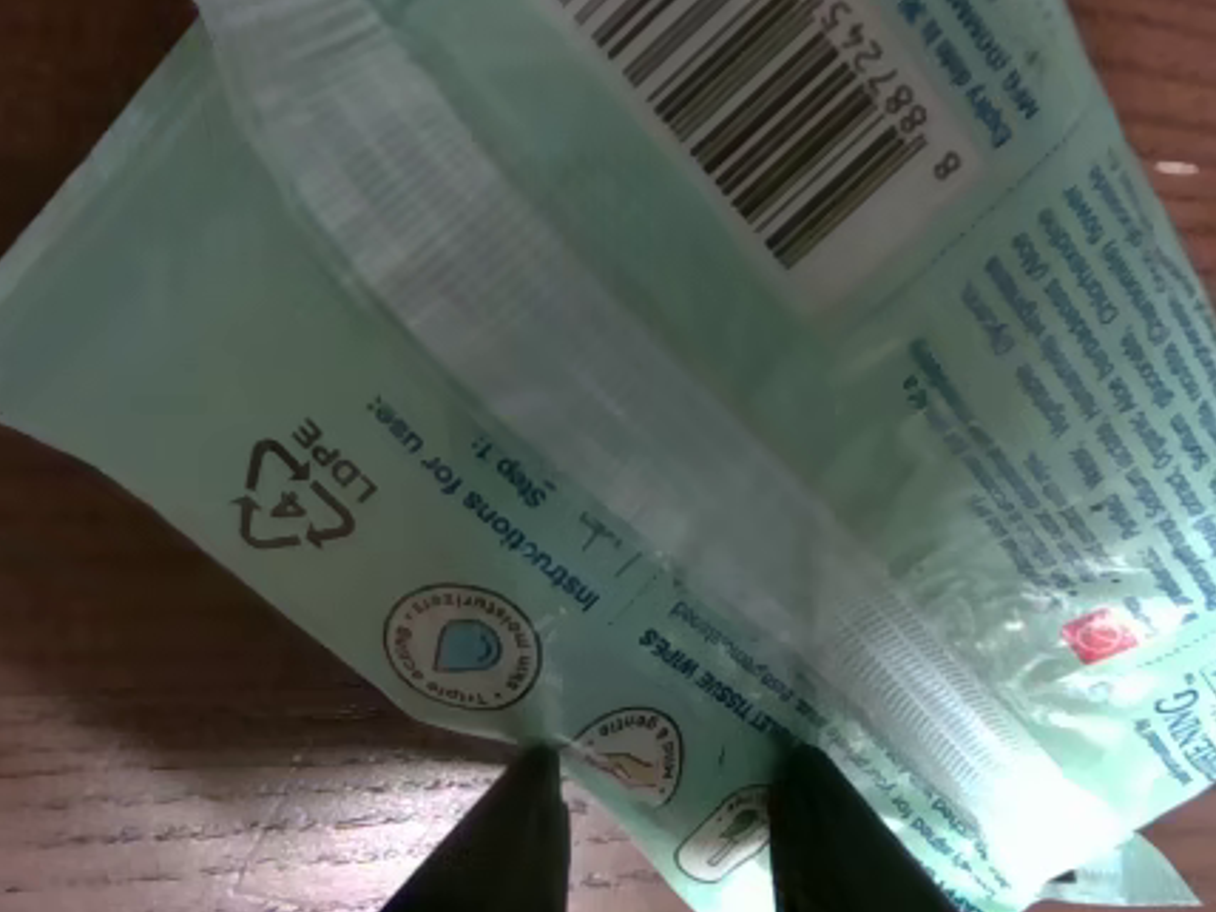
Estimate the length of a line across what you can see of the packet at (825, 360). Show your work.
Physical size ≈ 8.8 cm
Endpoints: (564, 742), (1064, 13)
Size in pixels = sqrt((1064 - 564)^2 + (742 - 13)^2) = 884 px
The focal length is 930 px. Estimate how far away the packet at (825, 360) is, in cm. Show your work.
Distance from the camera = focal length * physical size / size in pixels = 930 * 8.8 / 884 = 9.3 cm
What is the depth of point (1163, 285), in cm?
10.1
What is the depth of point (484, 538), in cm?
8.9
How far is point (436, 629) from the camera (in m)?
0.09
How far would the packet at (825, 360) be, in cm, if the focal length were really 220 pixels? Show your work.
Distance from the camera = focal length * physical size / size in pixels = 220 * 8.8 / 884 = 2.2 cm
